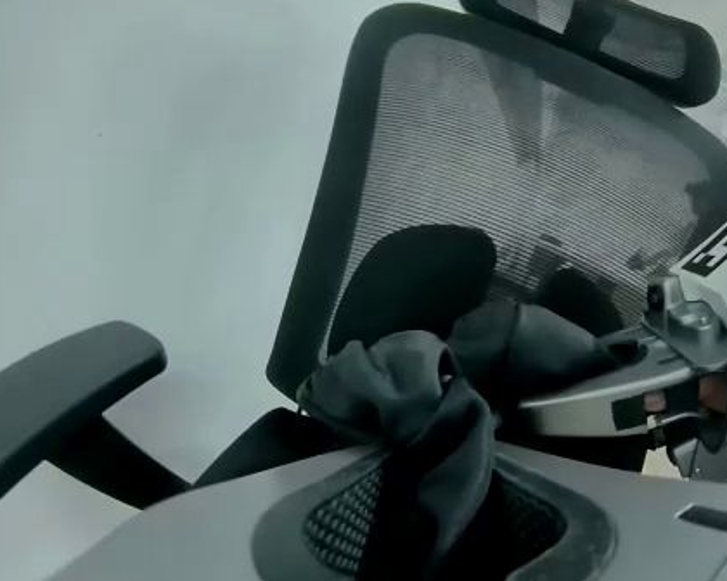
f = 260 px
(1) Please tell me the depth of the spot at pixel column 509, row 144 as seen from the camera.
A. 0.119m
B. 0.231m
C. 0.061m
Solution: B.
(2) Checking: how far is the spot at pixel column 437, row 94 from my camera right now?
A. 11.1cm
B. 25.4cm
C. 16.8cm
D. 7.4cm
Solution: B.
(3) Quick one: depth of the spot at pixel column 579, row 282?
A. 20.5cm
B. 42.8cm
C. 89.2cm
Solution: A.
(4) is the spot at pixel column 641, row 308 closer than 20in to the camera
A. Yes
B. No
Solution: A.
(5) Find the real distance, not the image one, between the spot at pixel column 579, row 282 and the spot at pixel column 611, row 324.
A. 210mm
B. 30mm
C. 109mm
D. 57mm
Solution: D.
